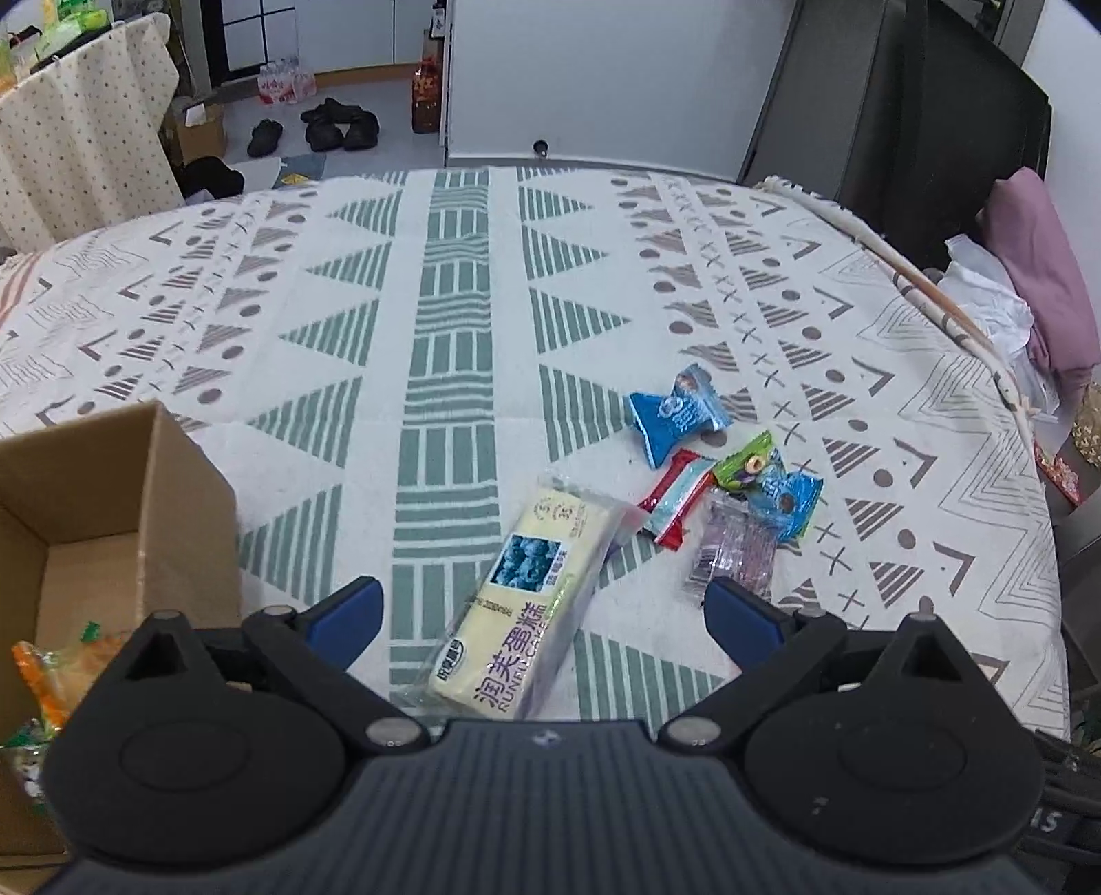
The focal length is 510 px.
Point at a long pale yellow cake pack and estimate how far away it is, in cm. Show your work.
Position in the image: (527, 596)
Edge pixels: (482, 583), (577, 627)
Size in pixels = √((577 - 482)² + (627 - 583)²) = 105 px
True size ≈ 4.5 cm
Distance from the camera = focal length · true size / size in pixels = 510 · 4.5 / 105 = 21.9 cm
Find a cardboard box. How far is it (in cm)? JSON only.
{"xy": [131, 510], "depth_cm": 19.6}
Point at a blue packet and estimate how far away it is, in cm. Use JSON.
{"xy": [671, 417], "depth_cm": 27.8}
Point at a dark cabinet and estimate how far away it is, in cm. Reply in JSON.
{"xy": [895, 104], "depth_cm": 38.2}
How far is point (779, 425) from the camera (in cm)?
31.1
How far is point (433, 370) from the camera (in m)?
0.310
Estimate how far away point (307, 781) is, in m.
0.047
